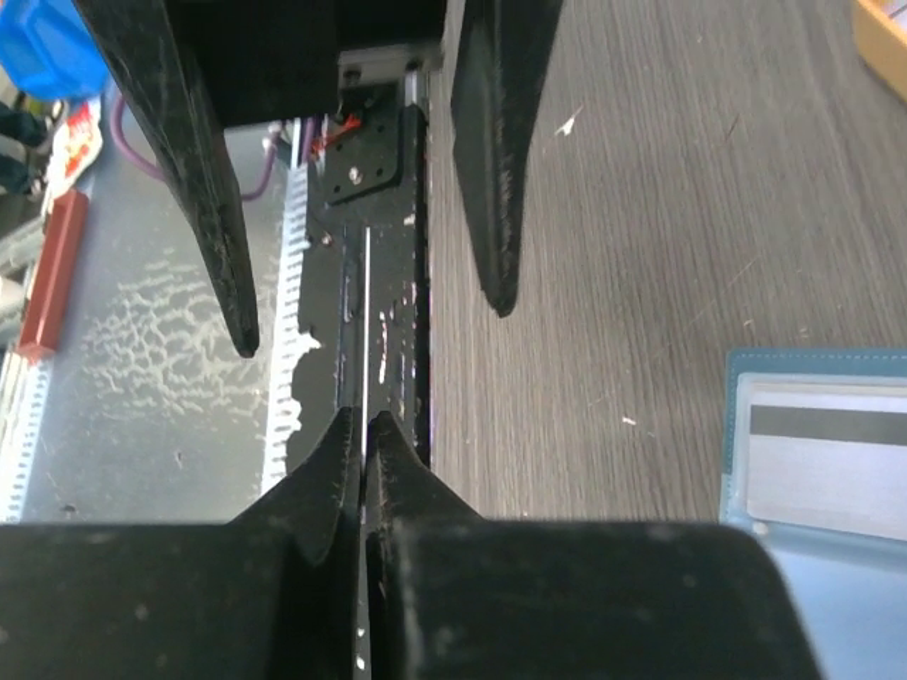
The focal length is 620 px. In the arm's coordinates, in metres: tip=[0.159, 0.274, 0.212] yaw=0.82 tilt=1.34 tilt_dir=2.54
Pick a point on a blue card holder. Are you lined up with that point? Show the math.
Blue card holder: pixel (852, 473)
Going straight down, the gripper lands at: (589, 523)
Gap right in the picture ≈ 0.109 m
Gap up in the picture ≈ 0.008 m
Picture right, in the arm's axes = (cos(yaw), sin(yaw)) = (cos(0.82), sin(0.82)) = (0.682, 0.731)
Picture up, in the arm's axes = (-sin(yaw), cos(yaw)) = (-0.731, 0.682)
Move = gap right × picture right + gap up × picture up = 0.109 × (0.682, 0.731) + 0.008 × (-0.731, 0.682) = (0.068, 0.085) m
Target = tip + move = (0.159, 0.274) + (0.068, 0.085) = (0.227, 0.359) m
Length of the move = √(0.068² + 0.085²) = 0.109 m
Lined up (within 0.02 m)? 0.109 ≥ 0.02, so no
